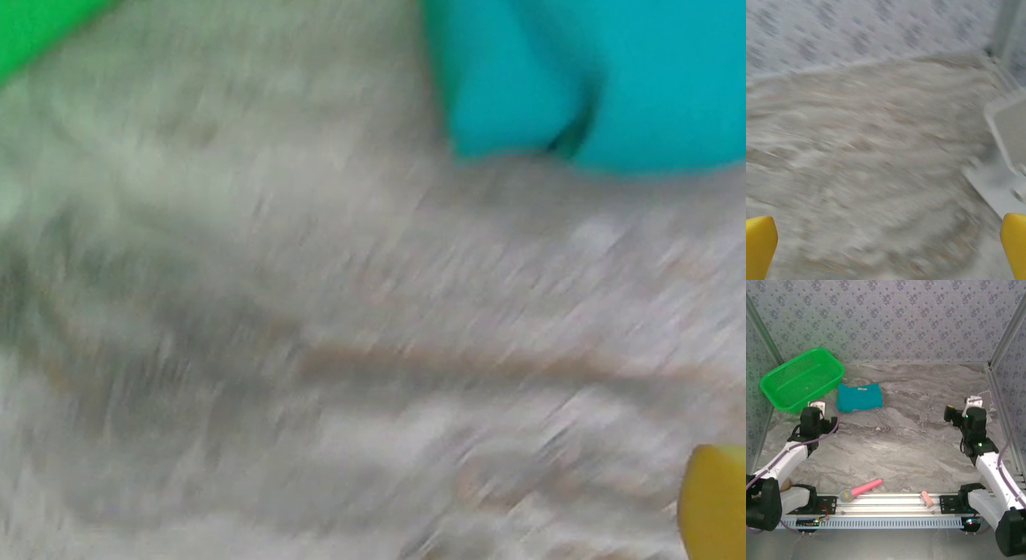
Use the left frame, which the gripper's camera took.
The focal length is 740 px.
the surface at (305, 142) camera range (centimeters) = 22.6
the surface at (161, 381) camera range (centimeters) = 20.1
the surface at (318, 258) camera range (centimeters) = 21.3
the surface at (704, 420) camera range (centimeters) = 19.7
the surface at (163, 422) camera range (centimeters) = 19.7
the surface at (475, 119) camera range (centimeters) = 19.0
